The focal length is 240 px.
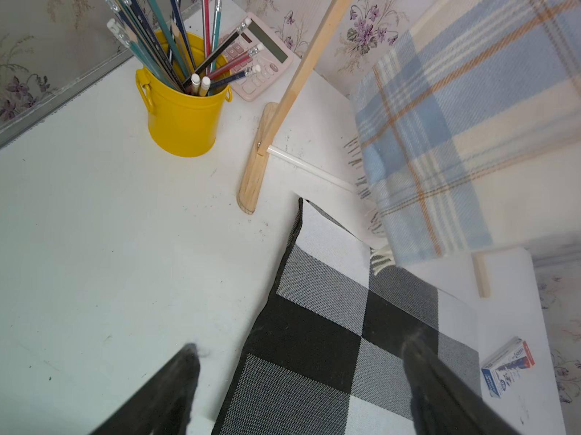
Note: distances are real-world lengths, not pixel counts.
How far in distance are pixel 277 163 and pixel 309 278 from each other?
0.190 meters

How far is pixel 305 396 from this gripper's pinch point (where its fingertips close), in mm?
267

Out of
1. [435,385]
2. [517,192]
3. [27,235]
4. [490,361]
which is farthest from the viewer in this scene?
[490,361]

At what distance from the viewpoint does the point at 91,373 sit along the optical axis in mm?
247

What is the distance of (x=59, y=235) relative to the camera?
27.3 centimetres

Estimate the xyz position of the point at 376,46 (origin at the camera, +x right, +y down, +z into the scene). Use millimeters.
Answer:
(189, -353, 521)

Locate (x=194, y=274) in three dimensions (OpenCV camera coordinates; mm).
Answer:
(-118, 66, 314)

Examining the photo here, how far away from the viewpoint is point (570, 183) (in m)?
0.199

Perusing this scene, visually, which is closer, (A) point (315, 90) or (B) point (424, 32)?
(B) point (424, 32)

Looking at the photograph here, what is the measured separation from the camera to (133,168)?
1.072ft

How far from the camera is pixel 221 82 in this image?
11.32 inches

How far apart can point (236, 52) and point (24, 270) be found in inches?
16.26

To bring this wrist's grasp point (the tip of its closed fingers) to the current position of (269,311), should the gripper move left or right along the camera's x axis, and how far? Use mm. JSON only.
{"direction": "left", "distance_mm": 32}

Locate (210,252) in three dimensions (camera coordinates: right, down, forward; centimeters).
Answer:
(-10.4, 4.3, 33.0)

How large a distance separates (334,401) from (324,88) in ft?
1.847

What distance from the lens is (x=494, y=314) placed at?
1.801 ft

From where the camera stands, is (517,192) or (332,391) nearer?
(517,192)

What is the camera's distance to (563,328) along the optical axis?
0.665 metres

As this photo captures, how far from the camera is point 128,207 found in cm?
30.9

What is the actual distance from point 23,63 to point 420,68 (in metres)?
0.471

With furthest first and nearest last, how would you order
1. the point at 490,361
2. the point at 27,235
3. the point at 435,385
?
the point at 490,361 → the point at 27,235 → the point at 435,385

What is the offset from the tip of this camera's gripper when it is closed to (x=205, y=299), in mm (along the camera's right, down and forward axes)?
(-110, 46, 213)

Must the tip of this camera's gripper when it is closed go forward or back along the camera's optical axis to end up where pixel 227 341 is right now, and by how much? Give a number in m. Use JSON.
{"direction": "forward", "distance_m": 0.207}

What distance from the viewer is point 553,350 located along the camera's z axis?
0.663m

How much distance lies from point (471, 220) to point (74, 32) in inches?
21.27

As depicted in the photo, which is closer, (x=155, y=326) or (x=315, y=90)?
(x=155, y=326)

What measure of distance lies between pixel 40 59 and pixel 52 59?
0.047 feet
